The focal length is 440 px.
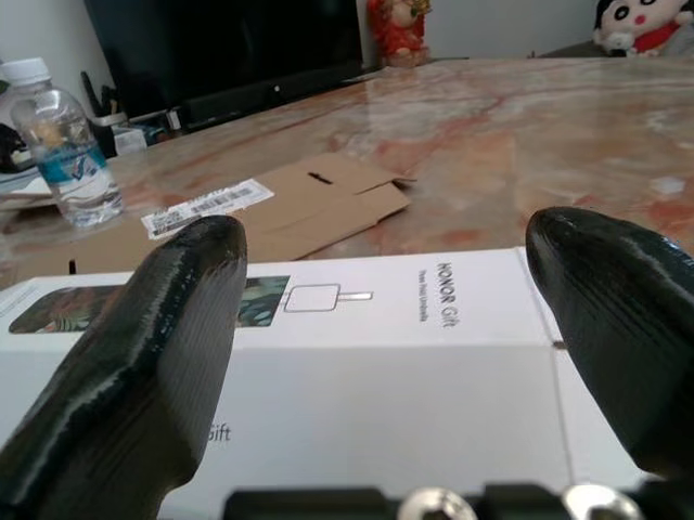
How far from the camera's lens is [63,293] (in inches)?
8.60

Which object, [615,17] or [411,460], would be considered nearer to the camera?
[411,460]

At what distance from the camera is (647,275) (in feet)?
0.21

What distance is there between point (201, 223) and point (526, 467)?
0.11 meters

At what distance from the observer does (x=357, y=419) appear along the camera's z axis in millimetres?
141

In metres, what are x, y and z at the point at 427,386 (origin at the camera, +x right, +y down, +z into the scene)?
(0.028, 0.044, 0.142)

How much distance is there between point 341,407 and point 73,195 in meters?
0.34

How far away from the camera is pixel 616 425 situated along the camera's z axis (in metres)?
0.07

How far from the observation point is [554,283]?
0.09 m

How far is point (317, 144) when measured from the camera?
50.2 cm

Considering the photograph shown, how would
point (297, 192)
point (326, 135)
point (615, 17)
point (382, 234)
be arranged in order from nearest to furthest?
1. point (382, 234)
2. point (297, 192)
3. point (326, 135)
4. point (615, 17)

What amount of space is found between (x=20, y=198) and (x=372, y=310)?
408 mm

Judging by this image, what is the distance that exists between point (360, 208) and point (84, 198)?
9.66 inches

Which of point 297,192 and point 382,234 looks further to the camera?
point 297,192

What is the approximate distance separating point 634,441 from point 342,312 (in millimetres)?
111

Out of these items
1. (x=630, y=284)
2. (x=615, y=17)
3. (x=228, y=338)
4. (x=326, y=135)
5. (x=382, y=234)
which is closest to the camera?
(x=630, y=284)

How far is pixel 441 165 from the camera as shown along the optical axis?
38.4 centimetres

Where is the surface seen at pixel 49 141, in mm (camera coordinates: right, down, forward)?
(-236, -89, 352)

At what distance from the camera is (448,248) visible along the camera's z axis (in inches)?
10.32

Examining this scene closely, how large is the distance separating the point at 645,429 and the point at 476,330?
0.272ft

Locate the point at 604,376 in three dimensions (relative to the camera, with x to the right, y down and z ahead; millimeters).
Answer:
(45, 22, 75)

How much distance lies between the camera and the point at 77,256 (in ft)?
0.99

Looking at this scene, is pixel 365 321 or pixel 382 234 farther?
pixel 382 234
